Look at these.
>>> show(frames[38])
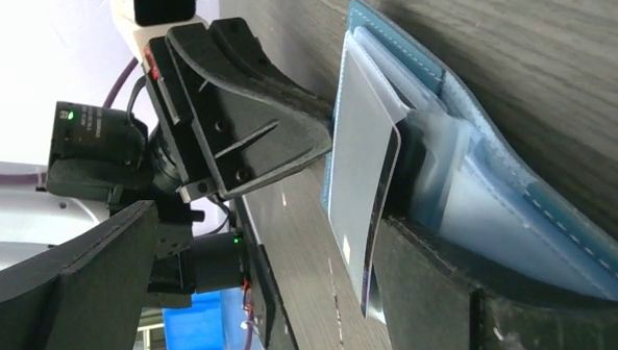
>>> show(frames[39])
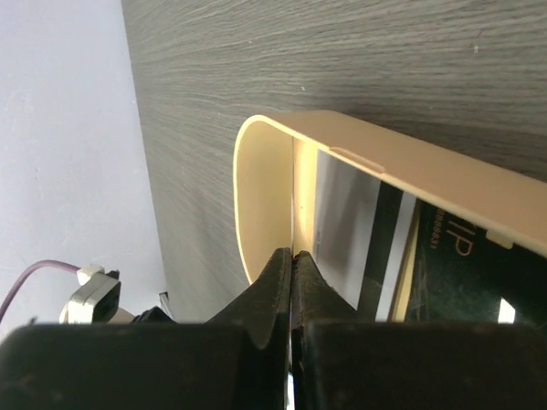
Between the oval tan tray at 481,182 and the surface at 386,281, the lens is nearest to the oval tan tray at 481,182.
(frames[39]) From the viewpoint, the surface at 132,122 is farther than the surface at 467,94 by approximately 59.9 centimetres.
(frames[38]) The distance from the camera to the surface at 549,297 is 7.3 centimetres.
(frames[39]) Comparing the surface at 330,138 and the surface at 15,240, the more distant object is the surface at 15,240.
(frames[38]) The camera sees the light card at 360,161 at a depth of 14.7 centimetres.
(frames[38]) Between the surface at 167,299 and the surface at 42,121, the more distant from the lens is the surface at 42,121.
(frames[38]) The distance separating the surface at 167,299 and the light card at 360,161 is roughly 36.8 centimetres.
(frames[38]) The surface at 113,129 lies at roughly 29.6 centimetres from the camera.
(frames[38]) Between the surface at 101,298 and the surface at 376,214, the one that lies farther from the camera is the surface at 376,214.
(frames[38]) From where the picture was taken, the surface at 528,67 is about 10.6 centimetres away.
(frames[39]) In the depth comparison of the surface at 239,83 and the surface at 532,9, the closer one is the surface at 532,9.
